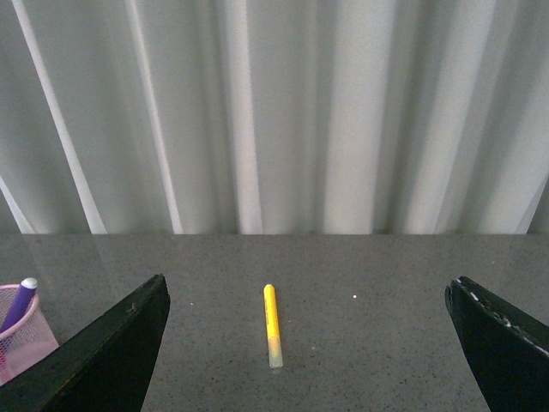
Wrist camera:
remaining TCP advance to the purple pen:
0.188 meters
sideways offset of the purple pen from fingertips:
left by 0.266 meters
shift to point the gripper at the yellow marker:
left by 0.014 meters, down by 0.280 meters
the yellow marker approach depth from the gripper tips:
0.246 meters
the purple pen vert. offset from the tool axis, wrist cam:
down by 0.177 meters
